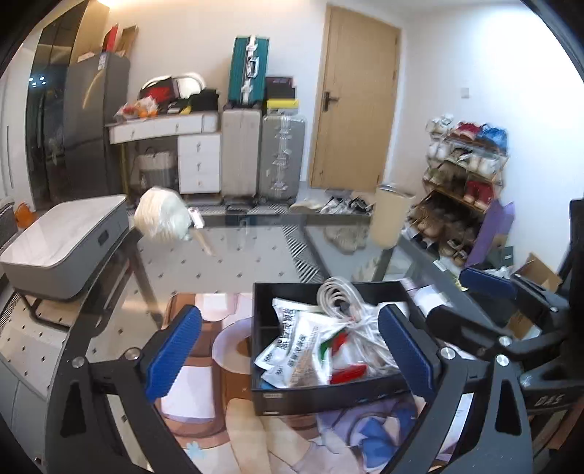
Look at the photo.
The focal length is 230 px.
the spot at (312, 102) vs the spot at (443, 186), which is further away the spot at (312, 102)
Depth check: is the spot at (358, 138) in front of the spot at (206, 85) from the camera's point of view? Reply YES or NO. NO
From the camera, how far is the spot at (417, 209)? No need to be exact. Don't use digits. six feet
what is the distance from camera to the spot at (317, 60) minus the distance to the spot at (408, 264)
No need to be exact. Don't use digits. four feet
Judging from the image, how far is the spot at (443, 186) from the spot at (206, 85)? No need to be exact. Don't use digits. seven feet
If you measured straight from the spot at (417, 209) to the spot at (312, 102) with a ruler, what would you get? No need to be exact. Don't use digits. four feet
